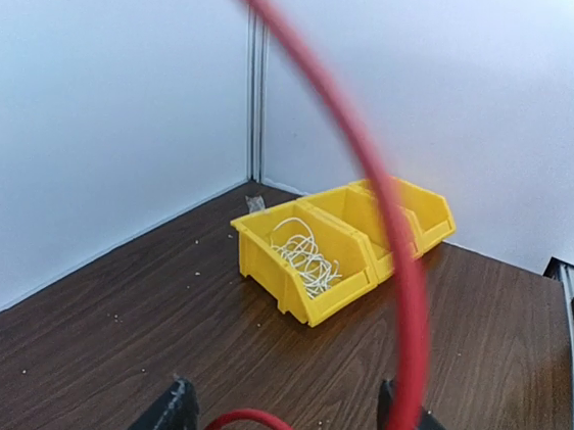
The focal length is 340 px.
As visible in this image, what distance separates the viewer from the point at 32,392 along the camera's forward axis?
27.0 cm

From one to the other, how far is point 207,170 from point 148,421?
68.5cm

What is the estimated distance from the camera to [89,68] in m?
0.428

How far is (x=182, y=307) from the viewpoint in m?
0.421

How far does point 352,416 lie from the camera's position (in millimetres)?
294

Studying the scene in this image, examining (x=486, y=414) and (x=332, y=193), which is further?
(x=332, y=193)

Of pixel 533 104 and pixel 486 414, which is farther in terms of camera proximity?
pixel 533 104

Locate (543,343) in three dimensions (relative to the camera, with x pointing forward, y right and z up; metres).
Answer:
(0.359, 0.355, -0.175)

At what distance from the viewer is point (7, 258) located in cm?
38.6

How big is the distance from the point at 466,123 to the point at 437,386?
0.449 metres

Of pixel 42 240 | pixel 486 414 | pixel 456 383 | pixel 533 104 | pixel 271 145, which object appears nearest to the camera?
pixel 486 414

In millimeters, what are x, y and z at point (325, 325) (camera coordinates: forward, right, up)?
(408, 48, -136)

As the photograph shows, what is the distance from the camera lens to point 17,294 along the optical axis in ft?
1.318

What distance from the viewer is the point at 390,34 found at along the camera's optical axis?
561 millimetres

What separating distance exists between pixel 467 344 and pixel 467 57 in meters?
0.464

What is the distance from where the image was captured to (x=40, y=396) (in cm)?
26.8

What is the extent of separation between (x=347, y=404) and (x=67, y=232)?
471mm
